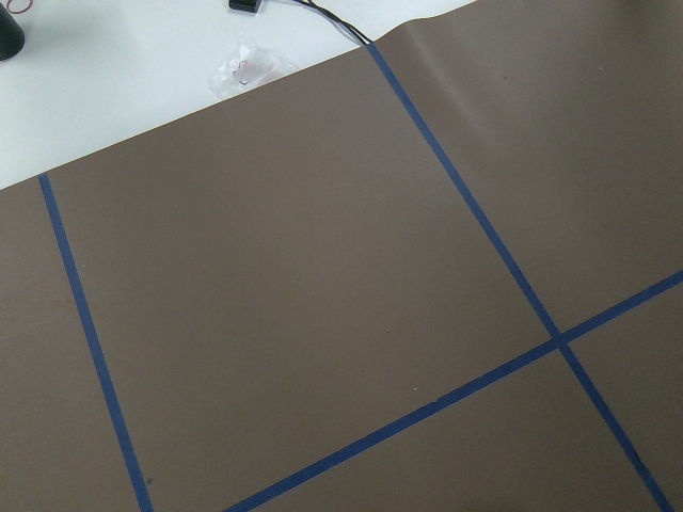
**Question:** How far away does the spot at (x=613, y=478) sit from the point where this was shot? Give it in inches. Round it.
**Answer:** 17 inches.

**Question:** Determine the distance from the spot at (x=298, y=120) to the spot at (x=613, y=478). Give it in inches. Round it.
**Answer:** 19 inches.

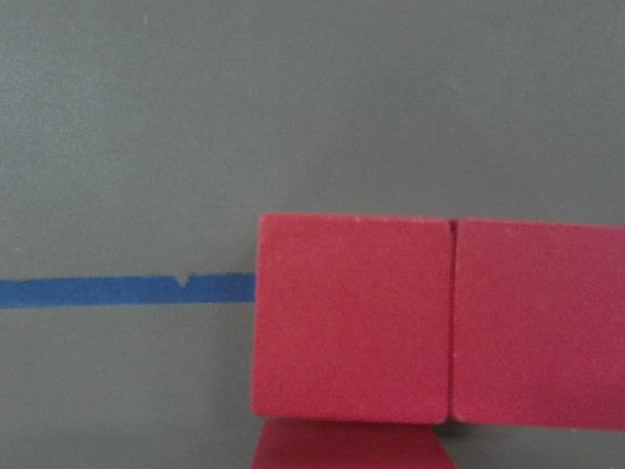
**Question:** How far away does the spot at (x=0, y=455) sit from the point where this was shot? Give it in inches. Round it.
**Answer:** 7 inches.

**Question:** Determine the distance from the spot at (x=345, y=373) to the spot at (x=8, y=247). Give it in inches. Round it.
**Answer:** 5 inches.

